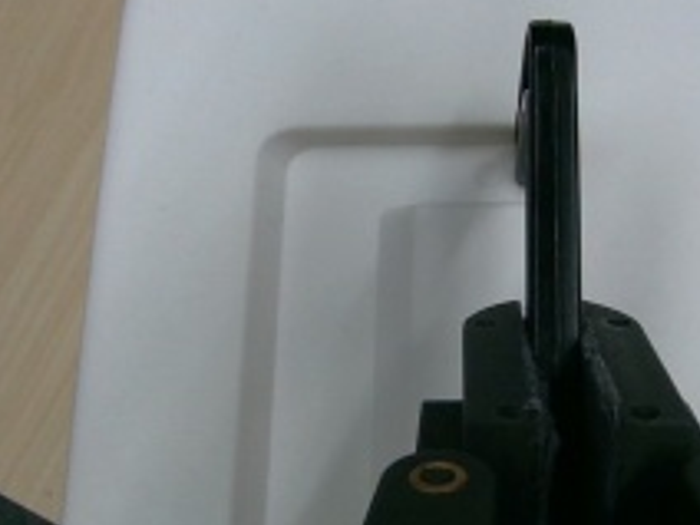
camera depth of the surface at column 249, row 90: 0.210 meters
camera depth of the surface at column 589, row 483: 0.084 meters
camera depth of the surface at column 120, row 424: 0.193 meters
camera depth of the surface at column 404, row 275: 0.194 meters
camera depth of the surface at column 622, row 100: 0.190 meters
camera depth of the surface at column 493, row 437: 0.077 meters
